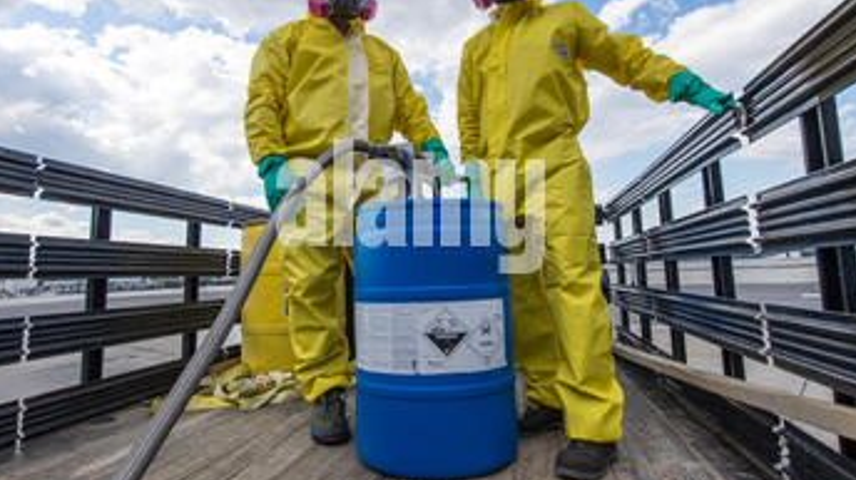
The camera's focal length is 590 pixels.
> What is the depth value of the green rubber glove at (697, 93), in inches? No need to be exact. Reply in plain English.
Seen from the camera, the green rubber glove at (697, 93) lies at a depth of 75 inches.
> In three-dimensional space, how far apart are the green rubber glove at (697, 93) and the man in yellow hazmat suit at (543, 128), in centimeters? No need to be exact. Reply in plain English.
Measured point to point, the green rubber glove at (697, 93) and the man in yellow hazmat suit at (543, 128) are 50 centimeters apart.
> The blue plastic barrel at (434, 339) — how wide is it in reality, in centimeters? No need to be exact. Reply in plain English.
In reality, the blue plastic barrel at (434, 339) is 48 centimeters wide.
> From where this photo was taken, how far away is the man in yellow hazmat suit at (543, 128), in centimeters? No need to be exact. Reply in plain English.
From where the picture was taken, the man in yellow hazmat suit at (543, 128) is about 205 centimeters away.
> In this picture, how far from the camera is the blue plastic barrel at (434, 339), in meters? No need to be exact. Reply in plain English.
In camera coordinates, the blue plastic barrel at (434, 339) has a depth of 1.80 meters.
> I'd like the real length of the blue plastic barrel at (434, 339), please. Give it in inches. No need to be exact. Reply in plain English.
The physical length of the blue plastic barrel at (434, 339) comes to roughly 34 inches.
